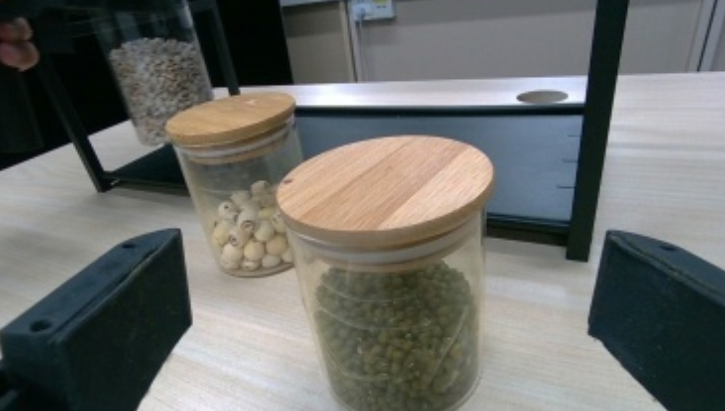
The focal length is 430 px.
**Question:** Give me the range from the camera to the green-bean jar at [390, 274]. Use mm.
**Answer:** 120 mm.

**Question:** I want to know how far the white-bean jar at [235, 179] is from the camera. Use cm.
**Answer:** 21.9 cm.

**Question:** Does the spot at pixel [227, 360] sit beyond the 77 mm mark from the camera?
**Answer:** Yes.

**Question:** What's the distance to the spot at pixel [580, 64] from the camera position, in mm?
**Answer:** 1637 mm.

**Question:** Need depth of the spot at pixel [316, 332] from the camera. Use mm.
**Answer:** 148 mm.

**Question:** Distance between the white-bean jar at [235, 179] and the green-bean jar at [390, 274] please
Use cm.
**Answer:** 12.7 cm.

